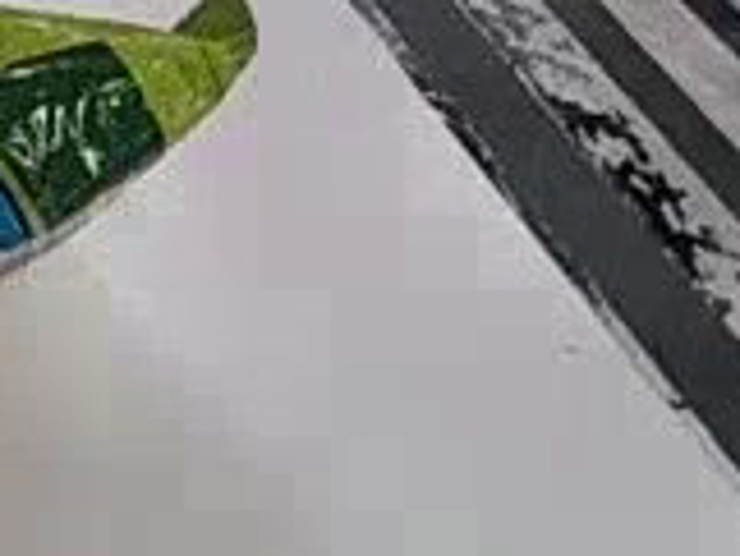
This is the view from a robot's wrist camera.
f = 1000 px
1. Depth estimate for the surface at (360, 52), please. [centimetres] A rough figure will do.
Close to 52 centimetres.
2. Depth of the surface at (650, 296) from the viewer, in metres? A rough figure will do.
Around 2.17 metres.
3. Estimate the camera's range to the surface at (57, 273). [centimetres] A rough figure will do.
32 centimetres, roughly.
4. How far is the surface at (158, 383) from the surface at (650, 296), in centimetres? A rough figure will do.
roughly 195 centimetres
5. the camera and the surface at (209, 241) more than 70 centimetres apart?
No.
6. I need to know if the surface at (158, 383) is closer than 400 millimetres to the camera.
Yes.
